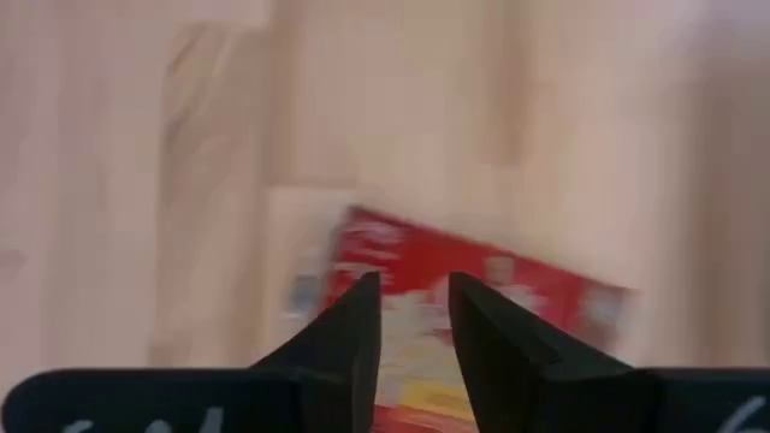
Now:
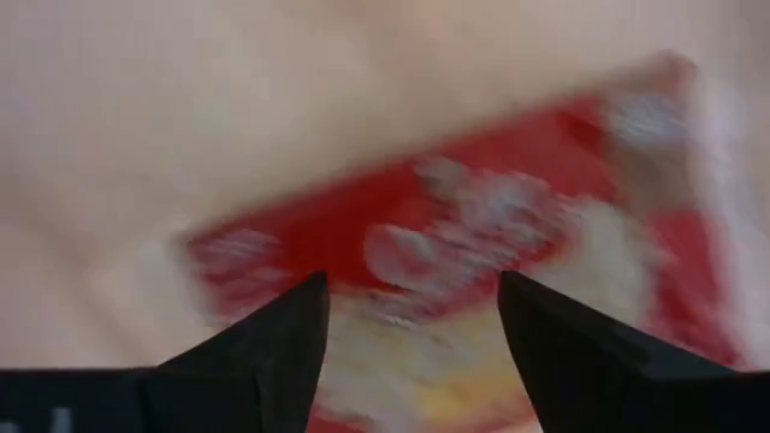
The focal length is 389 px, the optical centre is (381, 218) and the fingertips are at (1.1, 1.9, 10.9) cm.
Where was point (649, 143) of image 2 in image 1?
[596, 317]
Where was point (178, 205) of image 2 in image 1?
[359, 185]
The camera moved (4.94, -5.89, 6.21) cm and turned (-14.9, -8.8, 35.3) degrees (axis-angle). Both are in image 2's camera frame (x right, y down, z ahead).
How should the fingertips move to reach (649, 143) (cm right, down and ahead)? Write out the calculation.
In image 1: (596, 317)
Lens distortion: small
Corrected for the turn = (596, 317) rotated by (14.9, 8.8, -35.3) degrees = (671, 47)
Parallax in y = 47 - 143 = -96 px
Pixels from centre = 47 - 218 = -171 px
Depth = (focal length × move down - pixels from centre × move ahead) / parallax = (389 × (-5.89) - (-171) × 6.21) / (-96) = (-2291.21 - (-1061.91)) / (-96) = -1229.3 / (-96) = 12.8 cm
Right of the camera = (x - centre x) × depth / focal length = (649 - 381) × 12.8 / 389 = 8.8 cm
Down from the camera = (y - centre y) × depth / focal length = (143 - 218) × 12.8 / 389 = -2.5 cm
From the fingertips = (right, down, depth) - fingertips = (8.8, -2.5, 12.8) - (1.1, 1.9, 10.9) = (7.7, -4.4, 1.9) cm
If I closed now, would that point be between the fingertips? no
